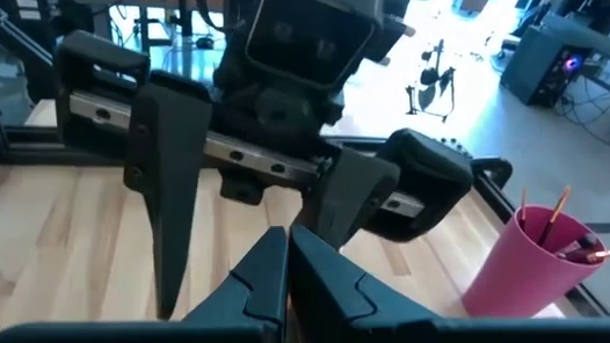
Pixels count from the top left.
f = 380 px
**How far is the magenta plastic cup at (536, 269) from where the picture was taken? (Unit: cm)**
33.7 cm

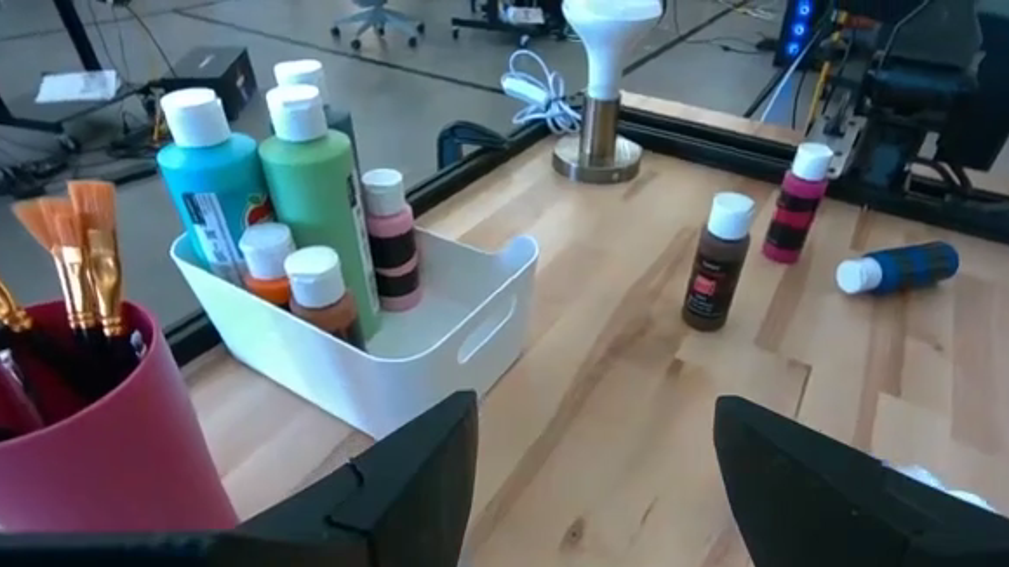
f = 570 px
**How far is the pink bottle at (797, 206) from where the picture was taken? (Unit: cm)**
46.1 cm

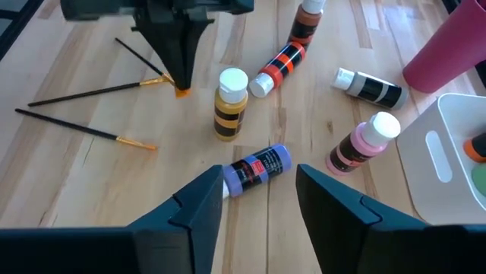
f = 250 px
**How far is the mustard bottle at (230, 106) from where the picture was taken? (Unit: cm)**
24.5 cm

